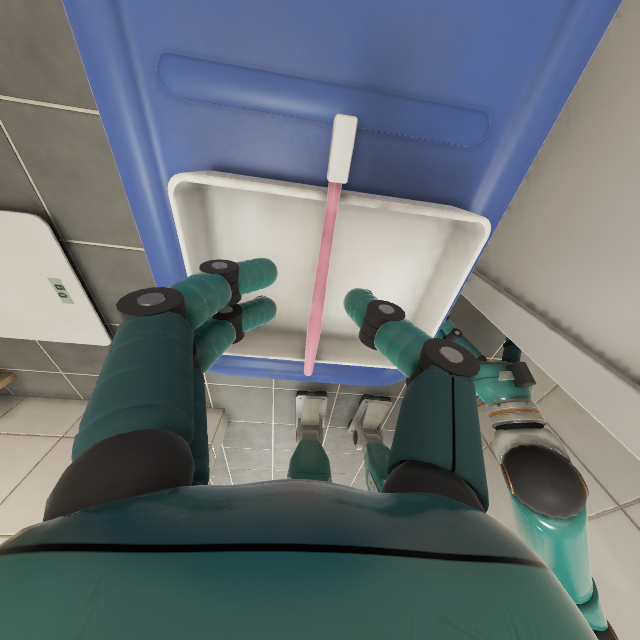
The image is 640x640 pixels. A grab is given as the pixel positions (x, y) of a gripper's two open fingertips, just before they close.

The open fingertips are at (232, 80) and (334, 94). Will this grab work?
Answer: No

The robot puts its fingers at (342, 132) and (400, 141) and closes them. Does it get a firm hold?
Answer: No

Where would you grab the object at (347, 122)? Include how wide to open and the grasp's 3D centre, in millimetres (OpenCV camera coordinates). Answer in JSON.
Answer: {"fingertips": [[308, 149], [365, 159]], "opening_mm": 33, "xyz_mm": [10, -94, 127]}

